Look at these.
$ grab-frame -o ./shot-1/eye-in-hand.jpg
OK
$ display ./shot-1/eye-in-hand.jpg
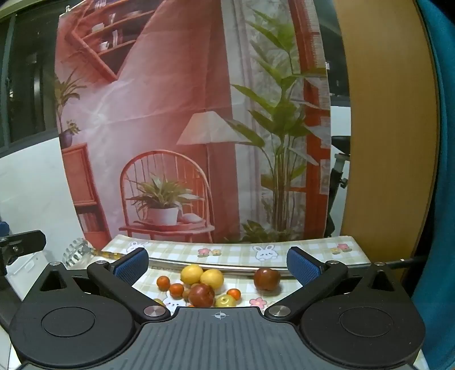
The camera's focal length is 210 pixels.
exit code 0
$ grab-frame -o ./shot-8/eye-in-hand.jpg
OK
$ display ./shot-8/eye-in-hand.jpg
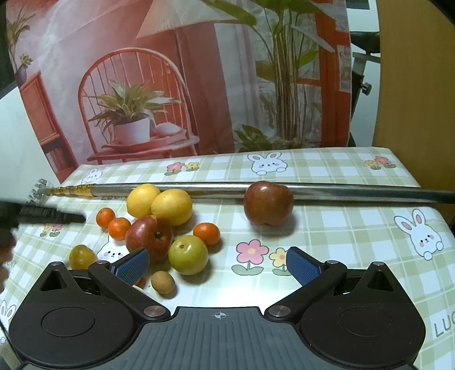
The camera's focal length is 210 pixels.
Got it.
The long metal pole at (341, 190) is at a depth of 282 millimeters.
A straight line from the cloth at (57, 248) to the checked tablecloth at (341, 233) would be 488 millimeters long.
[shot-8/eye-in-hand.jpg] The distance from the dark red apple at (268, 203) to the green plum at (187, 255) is 113 millimeters.
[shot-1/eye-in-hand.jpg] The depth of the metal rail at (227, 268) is 562 millimeters.
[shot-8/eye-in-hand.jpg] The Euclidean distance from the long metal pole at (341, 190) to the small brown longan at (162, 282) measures 276 millimeters.
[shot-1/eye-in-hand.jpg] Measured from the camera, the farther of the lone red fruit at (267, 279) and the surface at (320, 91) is the surface at (320, 91).
